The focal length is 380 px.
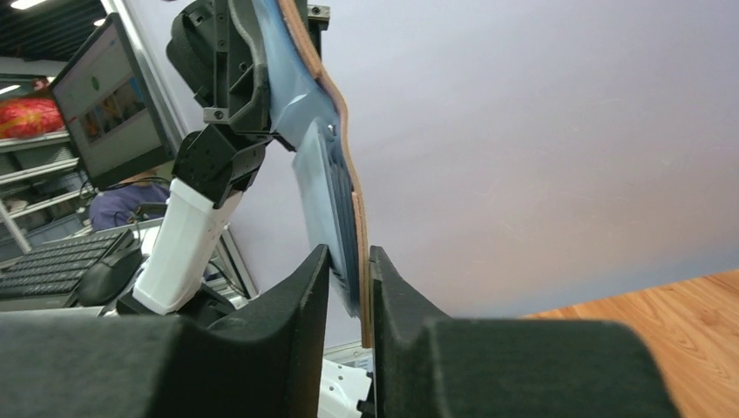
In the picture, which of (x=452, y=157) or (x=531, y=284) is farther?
(x=531, y=284)

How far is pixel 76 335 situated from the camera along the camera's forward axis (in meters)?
0.03

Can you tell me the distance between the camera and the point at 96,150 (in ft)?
2.15

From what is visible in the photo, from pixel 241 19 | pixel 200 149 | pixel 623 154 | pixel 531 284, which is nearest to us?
pixel 241 19

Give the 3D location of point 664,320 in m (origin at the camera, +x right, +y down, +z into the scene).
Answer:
(0.480, 0.184, 0.597)

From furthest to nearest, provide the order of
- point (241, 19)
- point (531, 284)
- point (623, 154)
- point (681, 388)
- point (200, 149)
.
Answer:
point (531, 284) → point (623, 154) → point (681, 388) → point (200, 149) → point (241, 19)

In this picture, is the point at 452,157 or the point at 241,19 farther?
the point at 452,157

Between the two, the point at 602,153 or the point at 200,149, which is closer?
the point at 200,149

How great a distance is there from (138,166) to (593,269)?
82.3 centimetres

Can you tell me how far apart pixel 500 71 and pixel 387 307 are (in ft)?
2.06

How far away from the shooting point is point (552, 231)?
27.33 inches

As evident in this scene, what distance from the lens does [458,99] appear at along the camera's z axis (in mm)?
638

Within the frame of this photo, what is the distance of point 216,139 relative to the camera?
1.075 feet

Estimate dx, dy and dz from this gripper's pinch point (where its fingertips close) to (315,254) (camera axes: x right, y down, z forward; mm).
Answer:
(-12, -3, -17)

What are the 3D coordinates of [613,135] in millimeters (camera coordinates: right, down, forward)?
(423, -123, 637)

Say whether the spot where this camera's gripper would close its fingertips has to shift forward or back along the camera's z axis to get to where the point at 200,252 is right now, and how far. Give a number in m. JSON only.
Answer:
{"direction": "forward", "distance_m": 0.258}

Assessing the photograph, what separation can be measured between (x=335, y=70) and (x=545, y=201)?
0.44 m

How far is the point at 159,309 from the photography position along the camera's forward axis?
0.42 m

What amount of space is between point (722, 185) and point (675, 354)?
325mm

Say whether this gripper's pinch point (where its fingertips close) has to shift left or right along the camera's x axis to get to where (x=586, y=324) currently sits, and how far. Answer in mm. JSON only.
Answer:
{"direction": "right", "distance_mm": 26}

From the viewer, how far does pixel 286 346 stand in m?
0.06

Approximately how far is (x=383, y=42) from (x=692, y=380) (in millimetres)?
658

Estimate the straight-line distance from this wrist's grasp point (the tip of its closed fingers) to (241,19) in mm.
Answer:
164

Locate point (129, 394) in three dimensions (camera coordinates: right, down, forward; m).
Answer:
(-0.019, 0.015, 0.030)

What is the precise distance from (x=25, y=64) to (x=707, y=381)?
5.69 m

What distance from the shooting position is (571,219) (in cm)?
68.5

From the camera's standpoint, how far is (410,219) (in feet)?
2.32
